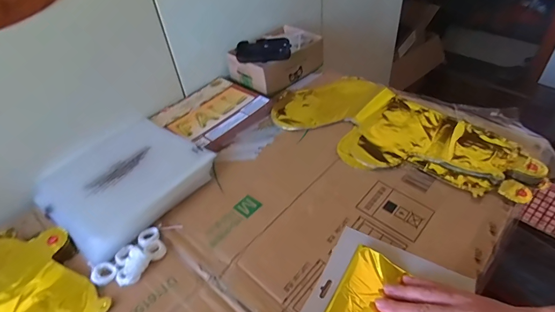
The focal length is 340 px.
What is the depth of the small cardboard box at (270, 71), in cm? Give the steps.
Opposite edges: (233, 80), (322, 37)
Physical span ≈ 22.2 cm
Span in the image = sqrt((322 - 233)^2 + (80 - 37)^2) = 99 px
Distance from the camera = focal length * physical span / span in the image = 340 * 22.2 / 99 = 76.2 cm
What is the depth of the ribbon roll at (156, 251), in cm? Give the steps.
Opposite edges: (146, 254), (162, 242)
Physical span ≈ 2.7 cm
Span in the image = sqrt((162 - 146)^2 + (254 - 242)^2) = 20 px
Distance from the camera = focal length * physical span / span in the image = 340 * 2.7 / 20 = 45.9 cm
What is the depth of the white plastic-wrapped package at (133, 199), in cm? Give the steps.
Opposite edges: (82, 254), (212, 151)
Physical span ≈ 26.7 cm
Span in the image = sqrt((212 - 82)^2 + (254 - 151)^2) = 166 px
Distance from the camera = focal length * physical span / span in the image = 340 * 26.7 / 166 = 54.7 cm
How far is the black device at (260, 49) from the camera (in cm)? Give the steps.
Opposite edges: (235, 52), (290, 49)
Physical span ≈ 11.1 cm
Span in the image = sqrt((290 - 235)^2 + (52 - 49)^2) = 55 px
Distance from the camera = focal length * physical span / span in the image = 340 * 11.1 / 55 = 68.6 cm
